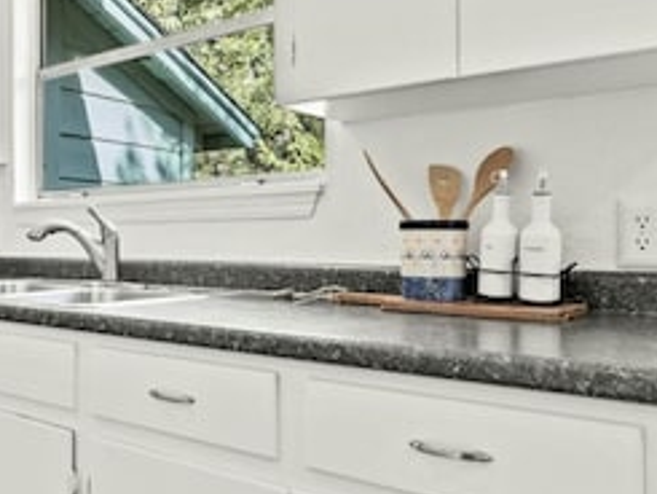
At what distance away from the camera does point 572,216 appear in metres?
1.52

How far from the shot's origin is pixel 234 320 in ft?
4.16

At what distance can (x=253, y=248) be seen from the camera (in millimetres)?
1924

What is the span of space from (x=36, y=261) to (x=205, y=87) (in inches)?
31.6

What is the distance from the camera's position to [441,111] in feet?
5.37

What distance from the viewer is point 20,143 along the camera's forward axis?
248 cm

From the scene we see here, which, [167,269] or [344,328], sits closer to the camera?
[344,328]

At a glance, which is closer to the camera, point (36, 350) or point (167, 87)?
point (36, 350)

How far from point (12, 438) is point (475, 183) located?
105cm

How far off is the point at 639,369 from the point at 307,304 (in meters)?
0.79

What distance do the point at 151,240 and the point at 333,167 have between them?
24.9 inches

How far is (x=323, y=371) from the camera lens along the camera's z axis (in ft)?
3.60

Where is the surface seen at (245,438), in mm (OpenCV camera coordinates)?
(-131, 286, 1162)

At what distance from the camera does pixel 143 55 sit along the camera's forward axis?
2316 mm

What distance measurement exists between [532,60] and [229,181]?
988mm

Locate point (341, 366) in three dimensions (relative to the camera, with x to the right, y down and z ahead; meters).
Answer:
(0.01, 0.16, 1.08)

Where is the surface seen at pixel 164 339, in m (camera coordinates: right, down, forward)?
(-0.27, 0.15, 1.23)

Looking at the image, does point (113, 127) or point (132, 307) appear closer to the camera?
point (132, 307)

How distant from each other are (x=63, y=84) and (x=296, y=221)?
1.15 metres

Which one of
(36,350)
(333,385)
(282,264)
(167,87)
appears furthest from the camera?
(167,87)

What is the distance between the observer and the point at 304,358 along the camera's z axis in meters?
1.10

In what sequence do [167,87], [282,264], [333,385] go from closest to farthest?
[333,385], [282,264], [167,87]

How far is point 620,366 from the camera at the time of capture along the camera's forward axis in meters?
0.91
